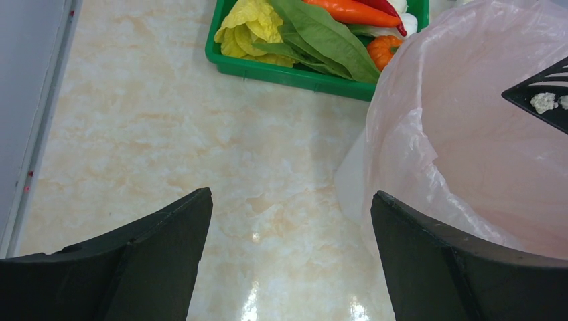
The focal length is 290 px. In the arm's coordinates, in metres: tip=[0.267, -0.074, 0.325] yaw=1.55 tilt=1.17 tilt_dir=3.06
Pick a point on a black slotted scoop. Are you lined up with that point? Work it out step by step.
Black slotted scoop: pixel (539, 95)
Going straight down, the gripper lands at: (257, 232)
Error right in the picture ≈ 0.170 m
Error up in the picture ≈ 0.076 m
Picture right, in the arm's axes = (cos(yaw), sin(yaw)) = (cos(1.55), sin(1.55)) = (0.021, 1.000)
Picture up, in the arm's axes = (-sin(yaw), cos(yaw)) = (-1.000, 0.021)
Move = error right * picture right + error up * picture up = 0.170 * (0.021, 1.000) + 0.076 * (-1.000, 0.021) = (-0.072, 0.172) m
Goal = tip + move = (0.267, -0.074) + (-0.072, 0.172) = (0.195, 0.098) m
Distance to move = sqrt((-0.072)^2 + 0.172^2) = 0.186 m
Lined up (within 0.02 m)? 0.186 >= 0.02, so no
